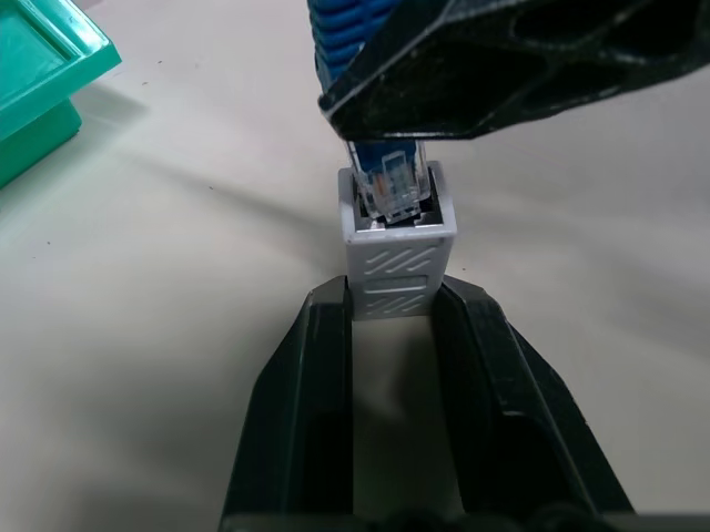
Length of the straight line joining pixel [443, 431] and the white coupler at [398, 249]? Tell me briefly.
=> It's about 0.038 m.
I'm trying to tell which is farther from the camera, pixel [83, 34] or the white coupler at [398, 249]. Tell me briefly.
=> Pixel [83, 34] is the farther one.
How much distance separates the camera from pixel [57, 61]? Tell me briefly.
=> Somewhere near 0.137 m.
